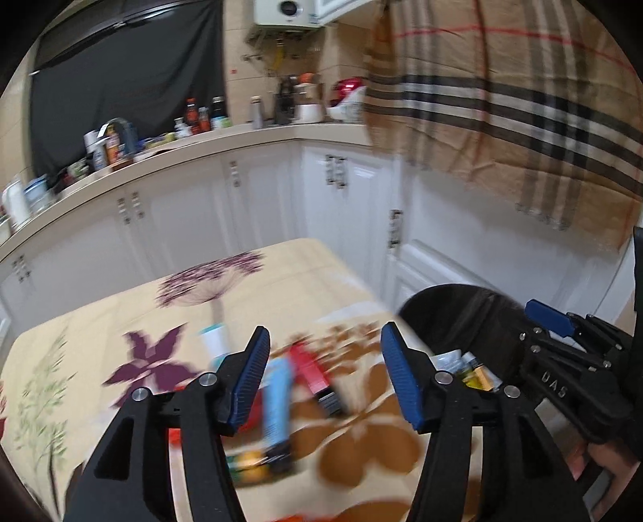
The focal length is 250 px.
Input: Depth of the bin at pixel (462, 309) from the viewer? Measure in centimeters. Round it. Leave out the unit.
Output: 41
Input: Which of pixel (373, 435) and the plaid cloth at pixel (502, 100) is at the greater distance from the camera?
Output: plaid cloth at pixel (502, 100)
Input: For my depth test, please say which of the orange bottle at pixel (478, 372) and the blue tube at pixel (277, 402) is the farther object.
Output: orange bottle
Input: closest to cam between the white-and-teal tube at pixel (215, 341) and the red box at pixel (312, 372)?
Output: red box
